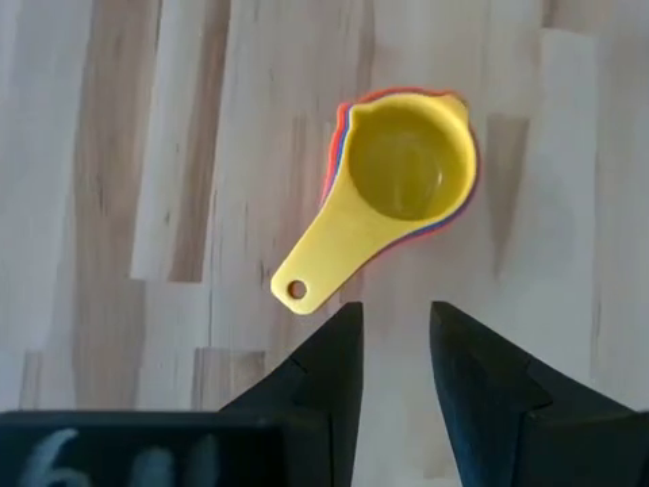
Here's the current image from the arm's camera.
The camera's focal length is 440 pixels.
Operator: Tell me how far into the scene the point at (368, 434) sits, measured from the camera. Give it in millimetres.
Robot: Looks like 278 mm.
Operator: Calculate the distance from the point at (211, 338) to the point at (23, 317). Give it in millimetres.
Robot: Just about 114 mm.
Operator: Estimate depth: the point at (267, 334). Give it in millimetres.
Robot: I'd estimate 283 mm.
Operator: camera to the point at (594, 292) distance pls
Give it in millimetres.
Robot: That's 289 mm.
